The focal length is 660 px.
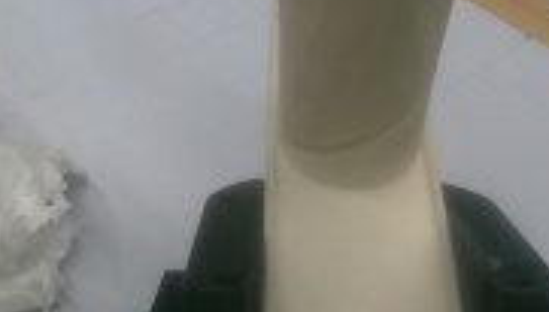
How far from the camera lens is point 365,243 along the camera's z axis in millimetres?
92

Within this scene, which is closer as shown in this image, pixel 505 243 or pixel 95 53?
pixel 505 243

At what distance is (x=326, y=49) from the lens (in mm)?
90

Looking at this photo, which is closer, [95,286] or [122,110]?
[95,286]

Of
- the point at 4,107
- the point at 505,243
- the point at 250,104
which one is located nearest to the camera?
the point at 505,243

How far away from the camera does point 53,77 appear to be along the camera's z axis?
266 millimetres

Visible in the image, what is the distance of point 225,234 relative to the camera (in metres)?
0.09

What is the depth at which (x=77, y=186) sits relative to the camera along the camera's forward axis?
0.23 metres

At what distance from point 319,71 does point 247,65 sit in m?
0.20

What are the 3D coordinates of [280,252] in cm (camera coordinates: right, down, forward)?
(0.1, 1.4, 9.2)

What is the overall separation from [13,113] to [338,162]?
17.9cm

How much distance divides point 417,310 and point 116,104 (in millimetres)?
197

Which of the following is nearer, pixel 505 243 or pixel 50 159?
pixel 505 243

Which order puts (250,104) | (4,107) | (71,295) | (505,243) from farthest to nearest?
1. (250,104)
2. (4,107)
3. (71,295)
4. (505,243)

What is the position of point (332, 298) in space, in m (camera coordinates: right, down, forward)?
(0.008, 0.019, 0.087)

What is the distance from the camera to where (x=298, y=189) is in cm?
10.1

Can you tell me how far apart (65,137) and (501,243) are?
18.9cm

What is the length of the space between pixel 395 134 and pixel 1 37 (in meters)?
0.22

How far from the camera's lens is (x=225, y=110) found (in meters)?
0.27

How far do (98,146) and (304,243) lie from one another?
0.536ft

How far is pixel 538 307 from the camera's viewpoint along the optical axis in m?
0.08

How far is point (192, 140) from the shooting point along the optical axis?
9.89 inches

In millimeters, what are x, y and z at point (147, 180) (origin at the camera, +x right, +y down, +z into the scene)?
(-44, 9, 233)
